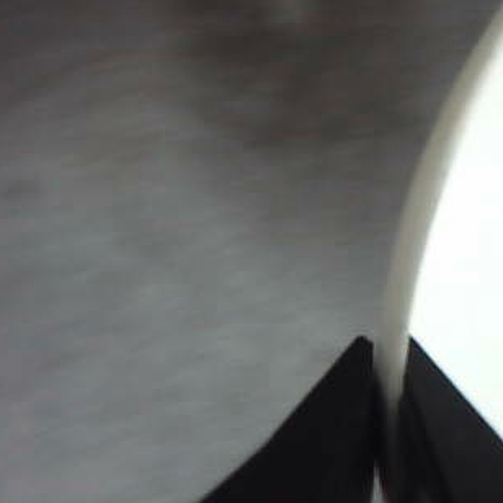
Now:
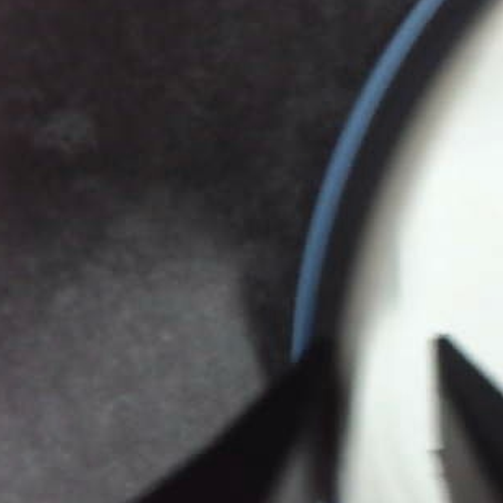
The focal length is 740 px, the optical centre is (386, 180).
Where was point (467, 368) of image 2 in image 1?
on the gripper
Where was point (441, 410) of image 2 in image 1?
on the gripper
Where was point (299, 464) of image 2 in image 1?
on the gripper
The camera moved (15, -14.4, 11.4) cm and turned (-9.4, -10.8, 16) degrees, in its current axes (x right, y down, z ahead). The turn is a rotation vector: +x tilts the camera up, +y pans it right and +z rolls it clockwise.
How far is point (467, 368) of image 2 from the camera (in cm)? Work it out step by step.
Match in image 1: it moves with the camera, so can't triangulate
Depth ≈ 10.8 cm
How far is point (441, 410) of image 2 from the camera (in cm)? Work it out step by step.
Match in image 1: it moves with the camera, so can't triangulate
Depth ≈ 10.7 cm
